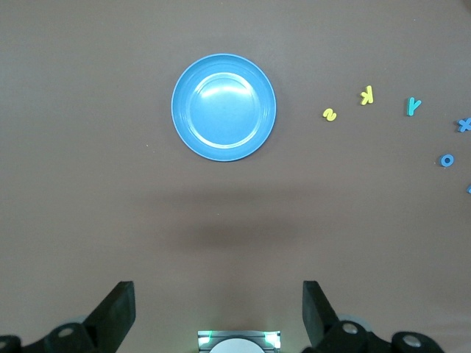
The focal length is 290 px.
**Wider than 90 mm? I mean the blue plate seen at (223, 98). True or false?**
true

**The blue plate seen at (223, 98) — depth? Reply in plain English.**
The blue plate seen at (223, 98) is at a depth of 54.8 cm.

